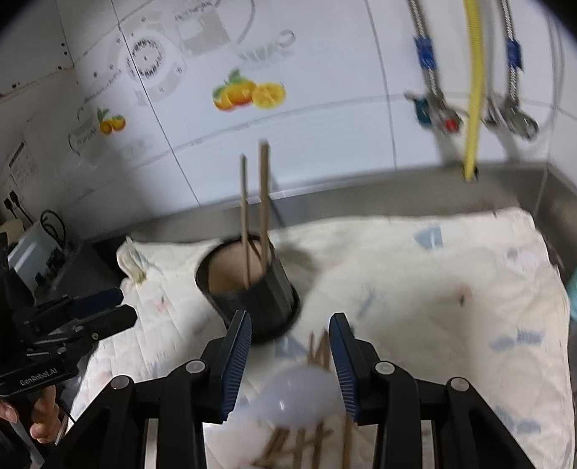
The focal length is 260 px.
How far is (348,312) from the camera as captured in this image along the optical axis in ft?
1.058

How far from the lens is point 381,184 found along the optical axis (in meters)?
0.350

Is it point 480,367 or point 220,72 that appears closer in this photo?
point 480,367

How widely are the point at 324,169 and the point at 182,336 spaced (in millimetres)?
343

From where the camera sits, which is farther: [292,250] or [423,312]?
[292,250]

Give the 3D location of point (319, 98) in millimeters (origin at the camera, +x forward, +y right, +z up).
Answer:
(305, 41, 181)

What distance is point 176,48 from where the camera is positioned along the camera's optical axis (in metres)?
0.262

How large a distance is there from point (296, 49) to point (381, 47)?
107 millimetres

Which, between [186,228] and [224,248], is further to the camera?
[186,228]

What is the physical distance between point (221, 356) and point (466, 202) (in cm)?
41.9

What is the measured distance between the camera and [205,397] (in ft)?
0.204

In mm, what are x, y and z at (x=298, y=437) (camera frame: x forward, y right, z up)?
(212, 11, -216)

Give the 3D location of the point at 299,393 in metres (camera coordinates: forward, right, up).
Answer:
(0.254, 0.013, -0.182)

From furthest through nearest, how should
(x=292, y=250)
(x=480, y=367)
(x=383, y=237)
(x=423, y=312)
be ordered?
(x=292, y=250)
(x=383, y=237)
(x=423, y=312)
(x=480, y=367)

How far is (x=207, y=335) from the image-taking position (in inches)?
13.87

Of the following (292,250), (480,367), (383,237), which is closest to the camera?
(480,367)

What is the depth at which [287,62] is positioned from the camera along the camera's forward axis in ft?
0.906

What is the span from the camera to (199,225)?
43.1 centimetres

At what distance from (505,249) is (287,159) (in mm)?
370

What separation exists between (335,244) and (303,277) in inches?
2.78

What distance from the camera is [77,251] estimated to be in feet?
1.285

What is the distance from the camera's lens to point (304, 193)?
0.376 metres

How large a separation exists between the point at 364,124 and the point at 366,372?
1.068ft
